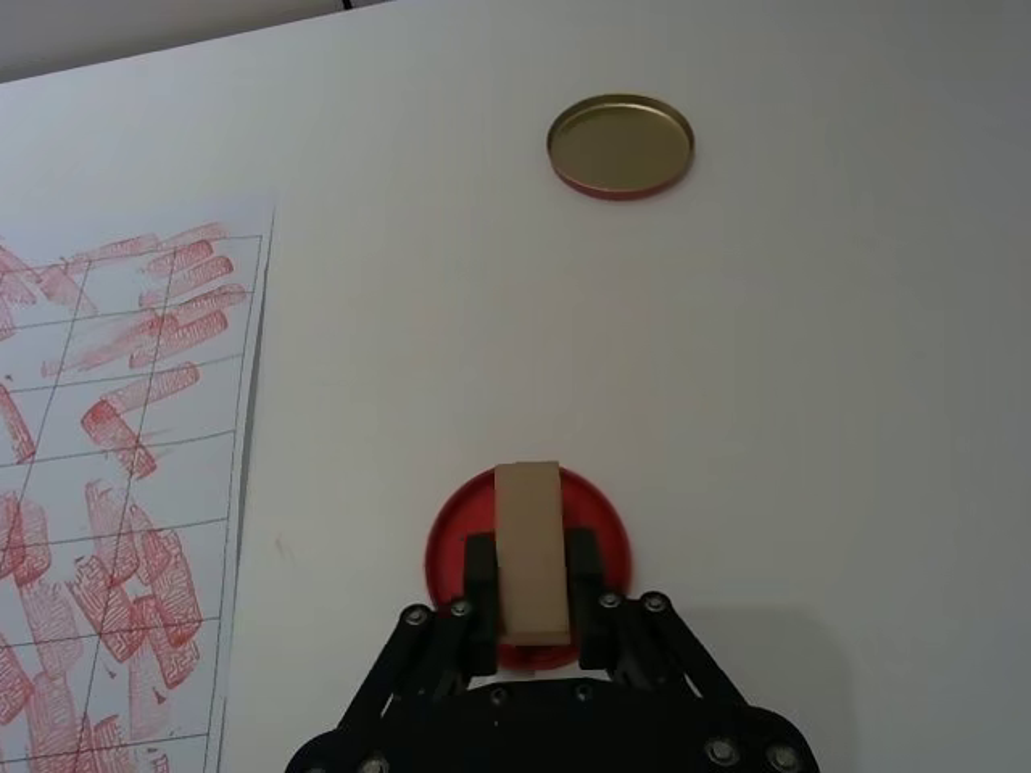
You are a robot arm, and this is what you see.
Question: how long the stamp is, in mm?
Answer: 47 millimeters

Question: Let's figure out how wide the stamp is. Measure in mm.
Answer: 17 millimeters

